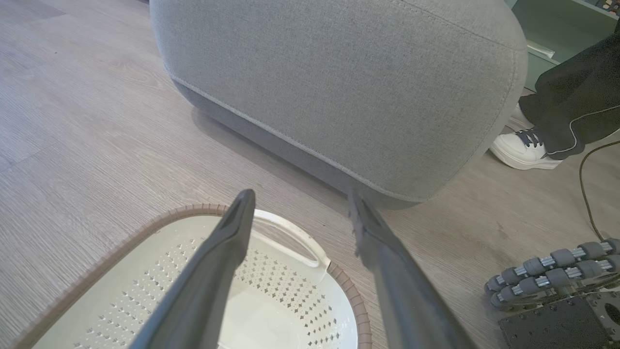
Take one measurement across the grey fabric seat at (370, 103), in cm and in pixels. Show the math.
Physical size ≈ 50.3 cm
Edges: (193, 103), (515, 103)
Apparent size = 515 - 193 = 322 px
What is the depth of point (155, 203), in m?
0.40
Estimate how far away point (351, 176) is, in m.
0.37
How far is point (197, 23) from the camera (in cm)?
33.9
